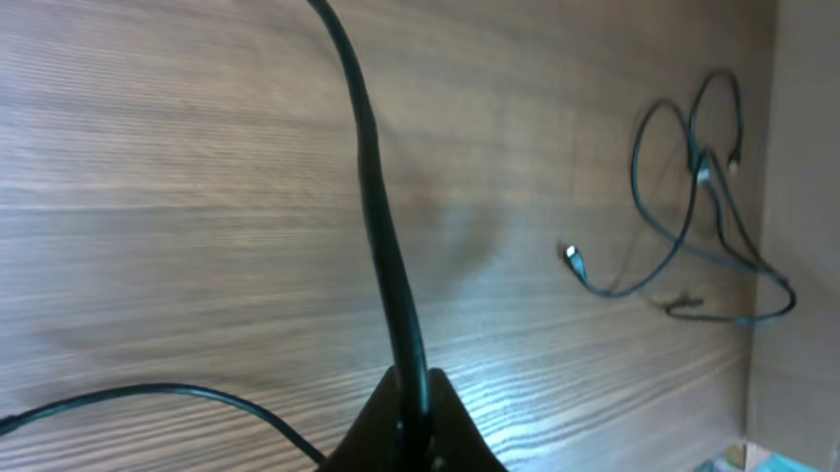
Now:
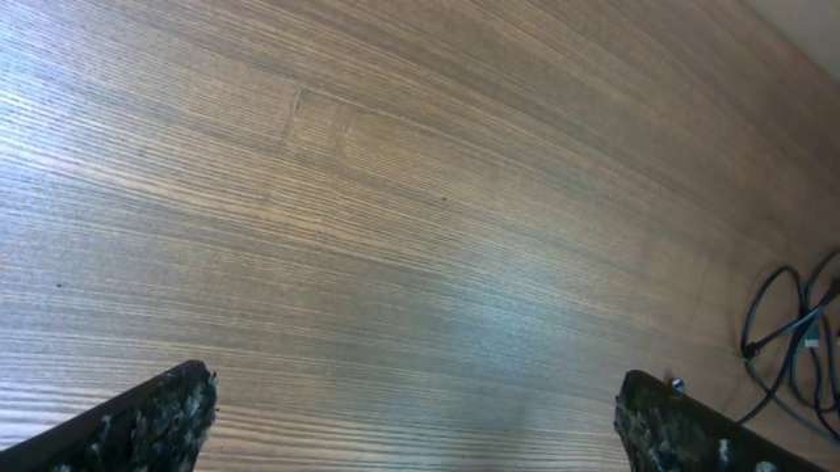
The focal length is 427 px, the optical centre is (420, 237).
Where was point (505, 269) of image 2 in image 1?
[315, 177]
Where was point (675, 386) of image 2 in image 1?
[570, 256]
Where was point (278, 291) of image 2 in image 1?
out of view
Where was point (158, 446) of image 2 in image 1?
on the gripper
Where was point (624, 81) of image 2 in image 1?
out of view
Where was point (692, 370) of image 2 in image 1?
[583, 235]
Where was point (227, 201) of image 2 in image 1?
out of view
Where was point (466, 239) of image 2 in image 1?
[245, 151]
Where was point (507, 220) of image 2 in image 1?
[297, 116]
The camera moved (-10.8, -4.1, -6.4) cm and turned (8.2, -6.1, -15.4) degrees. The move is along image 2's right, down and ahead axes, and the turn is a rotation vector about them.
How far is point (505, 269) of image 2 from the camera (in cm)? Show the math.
Match in image 1: (315, 177)
Lens distortion: small
Without the rotation = (315, 177) rotated by (-8.2, 6.1, 15.4) degrees = (374, 219)
Shift in x = 374 - 505 = -131 px
Pixels from centre = 374 - 420 = -46 px
Depth = (focal length · move right - pixels from centre · move ahead) / shift = (427 · (-10.8) - (-46) · (-6.4)) / (-131) = (-4611.6 - 294.4) / (-131) = -4906 / (-131) = 37.5 cm
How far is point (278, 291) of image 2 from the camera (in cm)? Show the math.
Match in image 1: out of view, so can't triangulate
Estimated depth ≈ 29.5 cm
